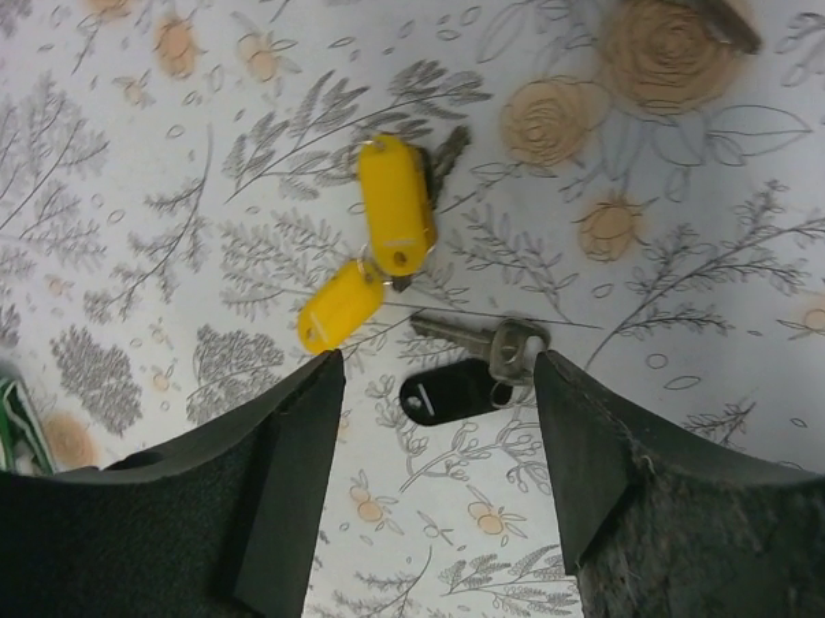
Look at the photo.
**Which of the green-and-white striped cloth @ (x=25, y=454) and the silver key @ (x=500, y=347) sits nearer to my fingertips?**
The silver key

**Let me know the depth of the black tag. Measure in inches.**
Around 8.1 inches

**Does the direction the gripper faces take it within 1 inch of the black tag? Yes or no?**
No

